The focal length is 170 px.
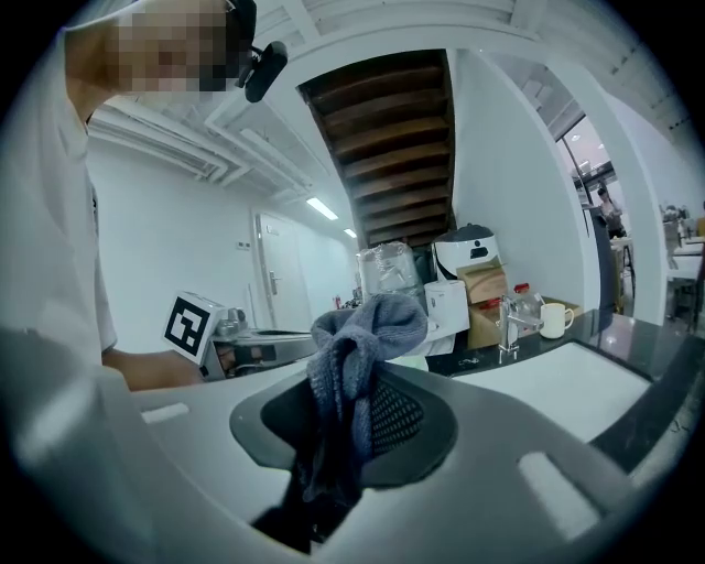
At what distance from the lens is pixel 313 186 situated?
2.498m

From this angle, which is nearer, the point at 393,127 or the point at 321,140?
the point at 393,127

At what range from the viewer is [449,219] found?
2108 mm

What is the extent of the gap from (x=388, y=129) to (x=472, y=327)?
6.031ft

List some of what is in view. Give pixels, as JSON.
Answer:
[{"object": "grey-blue cloth", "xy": [356, 342]}]

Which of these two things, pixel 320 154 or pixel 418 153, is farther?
pixel 320 154

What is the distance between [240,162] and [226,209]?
590 millimetres

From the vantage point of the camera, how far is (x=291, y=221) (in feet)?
9.510

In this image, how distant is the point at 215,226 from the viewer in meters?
1.499

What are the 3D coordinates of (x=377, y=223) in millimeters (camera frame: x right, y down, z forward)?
(398, -758, 2256)

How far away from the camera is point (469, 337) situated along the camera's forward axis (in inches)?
39.50

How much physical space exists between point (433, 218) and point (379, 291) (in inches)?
62.56

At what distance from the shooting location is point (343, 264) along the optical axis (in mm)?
5035

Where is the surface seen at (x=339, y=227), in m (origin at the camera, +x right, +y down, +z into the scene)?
(-0.255, -1.393, 4.566)

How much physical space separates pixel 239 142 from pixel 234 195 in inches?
31.31

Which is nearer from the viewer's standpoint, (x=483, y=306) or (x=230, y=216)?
(x=483, y=306)

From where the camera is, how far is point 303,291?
289.0 cm

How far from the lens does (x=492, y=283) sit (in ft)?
3.027
